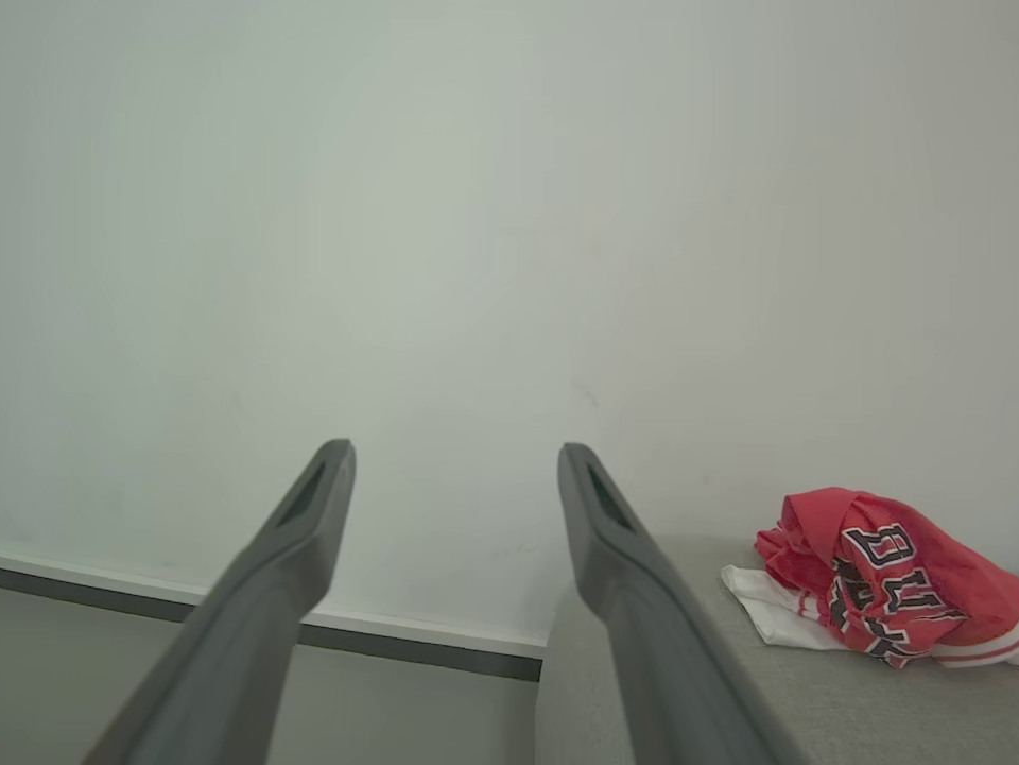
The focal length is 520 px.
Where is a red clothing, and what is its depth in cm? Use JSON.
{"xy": [915, 596], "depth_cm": 31.0}
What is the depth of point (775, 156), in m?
0.51
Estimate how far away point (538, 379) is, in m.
0.61
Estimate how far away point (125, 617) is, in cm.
78.4
